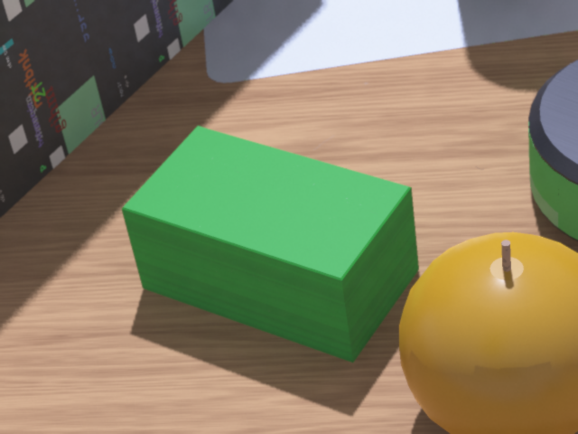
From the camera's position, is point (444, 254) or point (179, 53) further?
point (179, 53)

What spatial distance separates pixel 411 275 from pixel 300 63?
138 millimetres

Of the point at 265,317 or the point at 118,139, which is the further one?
the point at 118,139

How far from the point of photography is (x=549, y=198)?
1.715 feet

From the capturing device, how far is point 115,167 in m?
0.59

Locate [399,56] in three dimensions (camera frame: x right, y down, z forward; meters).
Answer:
(0.045, -0.066, 0.619)

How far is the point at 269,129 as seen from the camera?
0.59 m

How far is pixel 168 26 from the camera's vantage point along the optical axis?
0.63m

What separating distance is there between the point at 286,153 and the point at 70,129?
0.11 meters

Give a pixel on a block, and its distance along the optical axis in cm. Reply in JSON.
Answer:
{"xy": [275, 240], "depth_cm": 48.9}

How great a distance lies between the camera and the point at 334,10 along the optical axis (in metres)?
0.65

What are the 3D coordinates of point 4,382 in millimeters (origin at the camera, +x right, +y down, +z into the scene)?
(-96, 56, 512)

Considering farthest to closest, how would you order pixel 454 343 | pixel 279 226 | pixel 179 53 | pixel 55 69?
pixel 179 53 > pixel 55 69 > pixel 279 226 > pixel 454 343

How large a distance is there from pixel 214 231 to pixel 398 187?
63mm

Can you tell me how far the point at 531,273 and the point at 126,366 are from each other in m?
0.15

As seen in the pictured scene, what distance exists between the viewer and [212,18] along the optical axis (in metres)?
0.65

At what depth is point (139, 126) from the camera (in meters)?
0.61

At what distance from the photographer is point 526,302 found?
42.6cm
